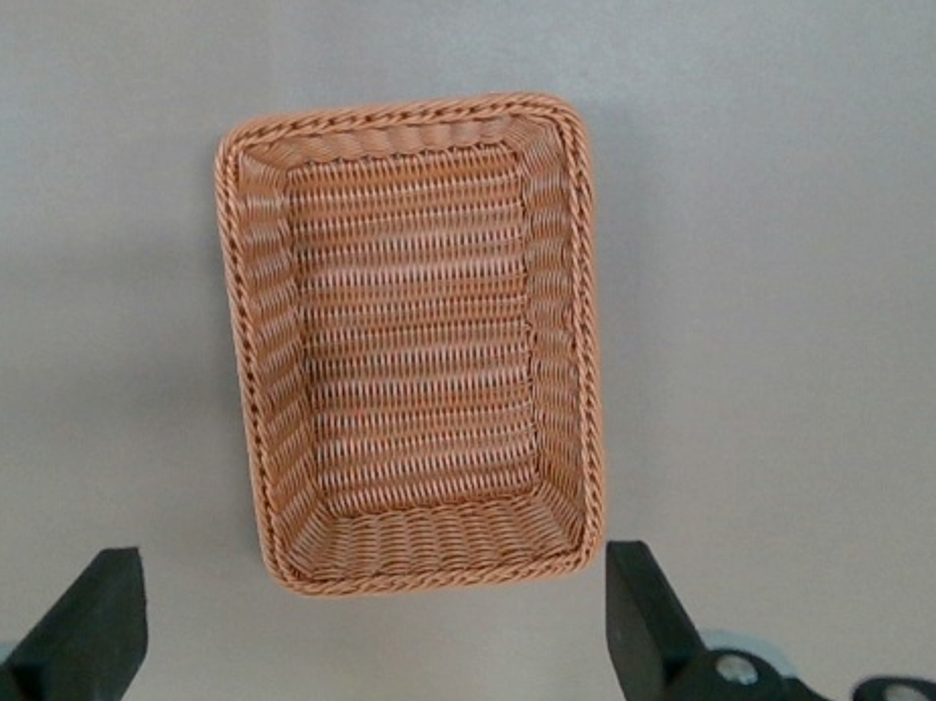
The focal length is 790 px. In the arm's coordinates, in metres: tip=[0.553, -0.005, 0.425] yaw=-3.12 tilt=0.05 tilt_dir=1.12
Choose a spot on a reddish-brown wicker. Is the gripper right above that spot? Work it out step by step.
Reddish-brown wicker: pixel (408, 244)
Spot straight below the gripper: (420, 263)
Offset right in the picture ≈ -0.009 m
Offset up in the picture ≈ 0.014 m
Picture right, in the arm's axes = (cos(yaw), sin(yaw)) = (cos(-3.12), sin(-3.12)) = (-1.000, -0.022)
Picture up, in the arm's axes = (-sin(yaw), cos(yaw)) = (0.022, -1.000)
Move = offset right × picture right + offset up × picture up = -0.009 × (-1.000, -0.022) + 0.014 × (0.022, -1.000) = (0.009, -0.014) m
New position = tip + move = (0.553, -0.005) + (0.009, -0.014) = (0.562, -0.019) m
Length of the move = √(0.009² + (-0.014)²) = 0.017 m
Lined up (within 0.02 m)? 0.017 < 0.02, so yes
